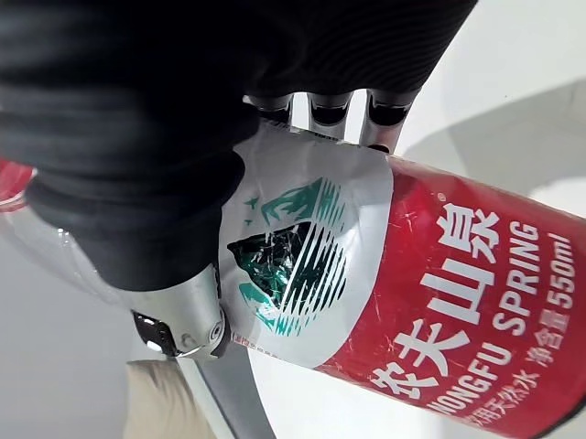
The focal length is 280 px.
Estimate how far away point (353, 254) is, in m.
0.074
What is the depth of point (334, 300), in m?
0.075
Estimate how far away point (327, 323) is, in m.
0.077
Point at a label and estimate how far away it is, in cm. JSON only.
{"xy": [469, 333], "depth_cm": 7.1}
